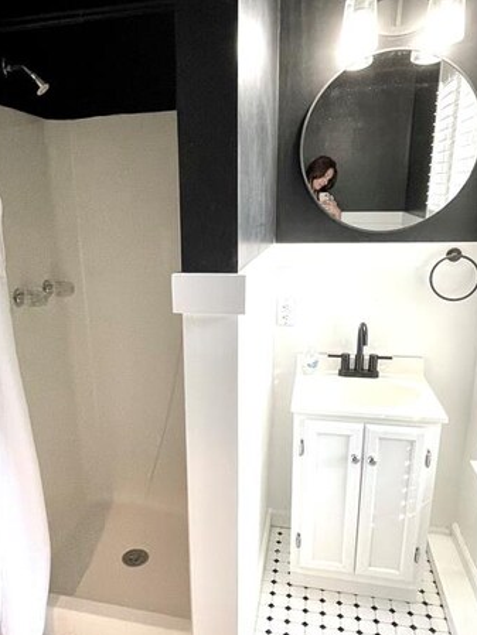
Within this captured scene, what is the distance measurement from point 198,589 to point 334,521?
708 millimetres

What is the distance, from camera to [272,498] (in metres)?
2.41

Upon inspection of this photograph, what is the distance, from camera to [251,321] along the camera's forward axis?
1.42 metres

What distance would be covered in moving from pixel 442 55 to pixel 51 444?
2.18 metres

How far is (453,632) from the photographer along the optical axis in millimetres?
1791

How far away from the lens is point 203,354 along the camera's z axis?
127 cm

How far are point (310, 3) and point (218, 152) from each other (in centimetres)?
116

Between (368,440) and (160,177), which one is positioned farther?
(160,177)

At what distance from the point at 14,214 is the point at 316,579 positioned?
190 cm

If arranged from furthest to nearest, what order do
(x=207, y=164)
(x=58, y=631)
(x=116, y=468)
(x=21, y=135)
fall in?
1. (x=116, y=468)
2. (x=21, y=135)
3. (x=58, y=631)
4. (x=207, y=164)

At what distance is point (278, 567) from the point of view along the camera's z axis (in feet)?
6.99

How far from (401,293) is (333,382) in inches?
17.6

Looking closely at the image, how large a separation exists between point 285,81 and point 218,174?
1.07 meters

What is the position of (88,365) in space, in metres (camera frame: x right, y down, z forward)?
(-0.75, 0.25, 2.41)

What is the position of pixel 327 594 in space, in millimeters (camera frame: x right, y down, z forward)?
(349, 1126, 1995)

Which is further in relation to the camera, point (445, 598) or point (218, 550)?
point (445, 598)

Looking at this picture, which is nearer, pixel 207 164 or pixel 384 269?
pixel 207 164

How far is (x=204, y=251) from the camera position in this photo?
48.1 inches

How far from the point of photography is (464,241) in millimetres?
2048

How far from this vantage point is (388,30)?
6.39ft

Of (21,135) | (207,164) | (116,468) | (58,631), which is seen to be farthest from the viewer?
(116,468)

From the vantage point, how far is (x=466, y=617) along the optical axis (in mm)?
1816

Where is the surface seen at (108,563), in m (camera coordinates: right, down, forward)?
(-0.57, 1.07, 2.05)
